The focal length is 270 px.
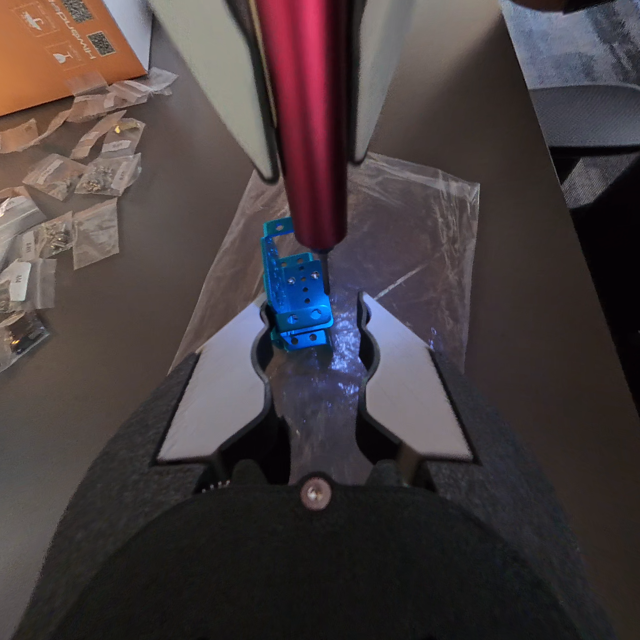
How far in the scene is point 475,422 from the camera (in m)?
0.069

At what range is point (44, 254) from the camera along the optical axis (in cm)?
21.9

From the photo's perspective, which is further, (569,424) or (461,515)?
(569,424)

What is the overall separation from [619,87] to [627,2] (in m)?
2.039

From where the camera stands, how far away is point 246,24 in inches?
2.17

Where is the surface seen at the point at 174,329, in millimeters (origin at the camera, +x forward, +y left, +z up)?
(184, 99, -6)

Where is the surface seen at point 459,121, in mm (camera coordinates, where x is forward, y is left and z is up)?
(214, -111, 158)

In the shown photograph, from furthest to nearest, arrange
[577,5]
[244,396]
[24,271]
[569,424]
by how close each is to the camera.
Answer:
[577,5], [24,271], [569,424], [244,396]

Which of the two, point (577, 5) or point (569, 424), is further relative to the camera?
point (577, 5)

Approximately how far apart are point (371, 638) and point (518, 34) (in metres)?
2.212

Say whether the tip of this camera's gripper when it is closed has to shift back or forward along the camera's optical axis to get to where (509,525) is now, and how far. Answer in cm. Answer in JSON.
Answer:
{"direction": "back", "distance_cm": 10.2}

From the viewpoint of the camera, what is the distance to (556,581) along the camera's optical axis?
0.044 meters

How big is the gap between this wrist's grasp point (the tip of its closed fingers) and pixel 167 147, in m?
0.220

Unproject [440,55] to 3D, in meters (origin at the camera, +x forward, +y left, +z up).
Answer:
(0.242, -0.108, 0.238)

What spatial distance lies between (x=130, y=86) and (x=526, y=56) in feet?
6.152

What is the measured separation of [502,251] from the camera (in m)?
0.174

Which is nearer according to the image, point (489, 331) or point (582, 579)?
point (582, 579)

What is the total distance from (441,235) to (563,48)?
1981 millimetres

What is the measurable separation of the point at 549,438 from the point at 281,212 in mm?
216

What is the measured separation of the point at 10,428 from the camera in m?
0.174

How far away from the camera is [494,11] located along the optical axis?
0.254 meters

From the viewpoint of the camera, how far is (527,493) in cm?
5.6

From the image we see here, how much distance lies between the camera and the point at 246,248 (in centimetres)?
19.8

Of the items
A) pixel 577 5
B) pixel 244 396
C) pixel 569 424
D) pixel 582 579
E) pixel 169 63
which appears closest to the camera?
pixel 582 579

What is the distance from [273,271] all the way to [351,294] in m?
0.062

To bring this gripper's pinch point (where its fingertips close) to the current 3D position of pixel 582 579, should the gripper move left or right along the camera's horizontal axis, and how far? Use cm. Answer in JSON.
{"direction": "right", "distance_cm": 4.4}

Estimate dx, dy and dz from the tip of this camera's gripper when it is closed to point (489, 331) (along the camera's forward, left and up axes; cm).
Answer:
(0.5, -10.0, -2.1)
